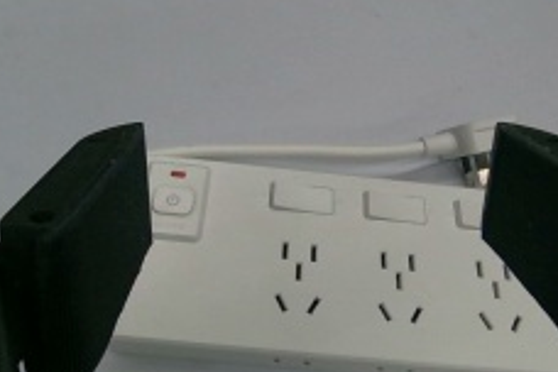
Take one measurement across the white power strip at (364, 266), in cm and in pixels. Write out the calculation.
True span: about 8.7 cm
Endpoints: (354, 371), (373, 179)
Apparent span = sqrt((373 - 354)^2 + (371 - 179)^2) = 193 px
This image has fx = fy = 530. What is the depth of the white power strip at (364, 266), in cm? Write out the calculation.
Distance = focal length * true span / apparent span = 530 * 8.7 / 193 = 23.9 cm
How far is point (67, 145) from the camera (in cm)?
27.7
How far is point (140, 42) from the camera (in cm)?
32.0
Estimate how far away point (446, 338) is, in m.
0.22
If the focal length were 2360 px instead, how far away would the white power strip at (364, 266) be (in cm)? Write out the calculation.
Distance = focal length * true span / apparent span = 2360 * 8.7 / 193 = 106.4 cm
